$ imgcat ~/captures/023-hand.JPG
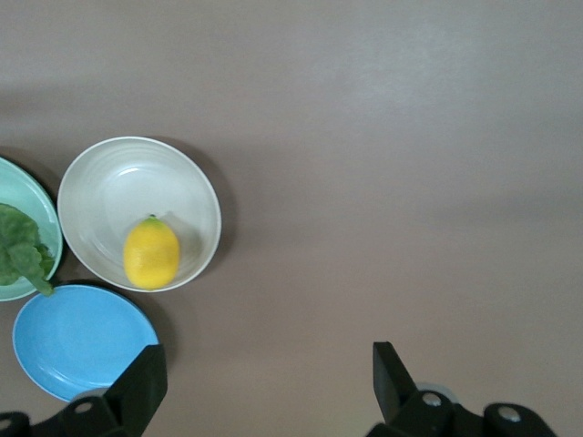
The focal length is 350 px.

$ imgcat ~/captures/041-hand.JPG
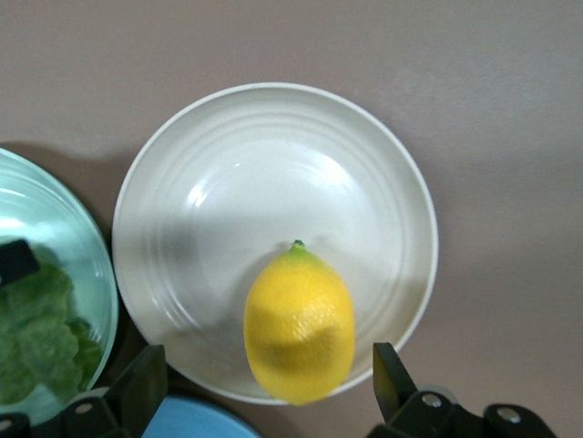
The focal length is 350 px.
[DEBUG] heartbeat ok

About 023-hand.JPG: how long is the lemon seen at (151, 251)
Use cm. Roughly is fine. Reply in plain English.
It's 9cm long.
